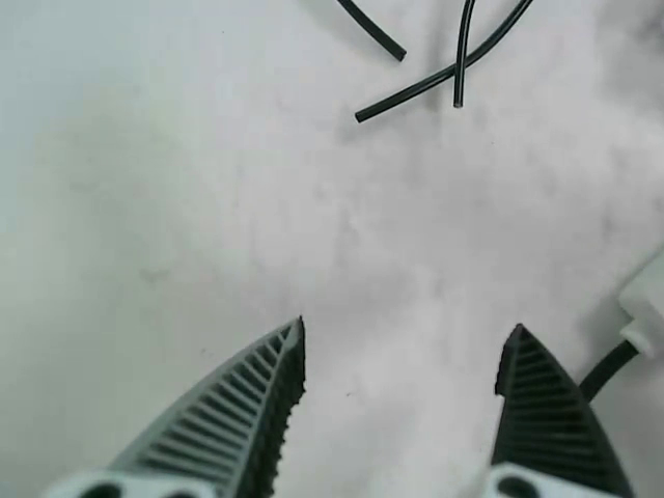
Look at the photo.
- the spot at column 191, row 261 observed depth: 7 in
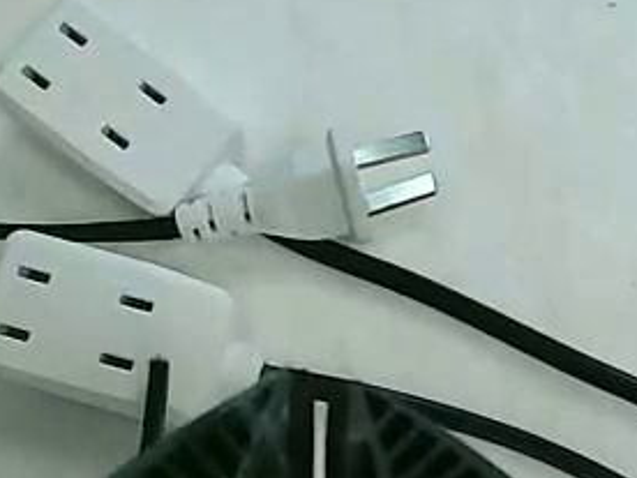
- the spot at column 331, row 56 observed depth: 10 in
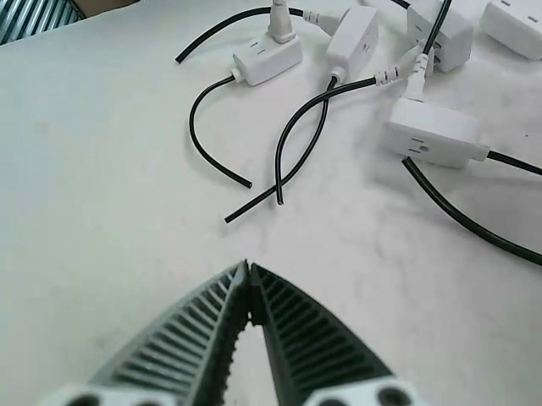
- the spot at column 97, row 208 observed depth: 11 in
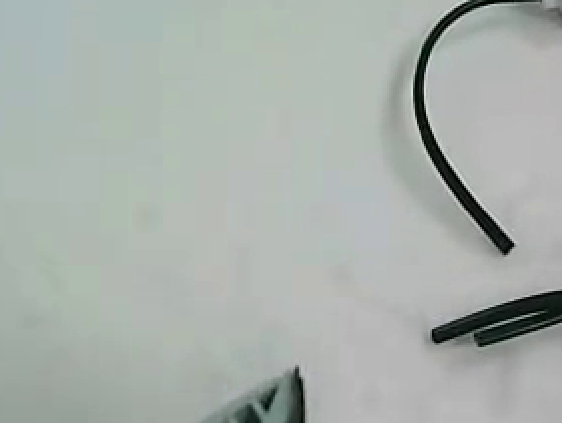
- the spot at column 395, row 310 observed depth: 10 in
